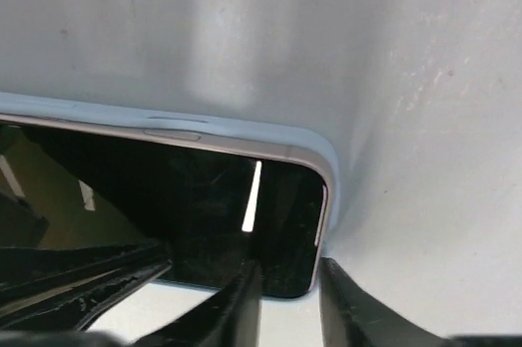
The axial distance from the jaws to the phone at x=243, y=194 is nine millimetres.
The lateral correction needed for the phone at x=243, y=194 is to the left.
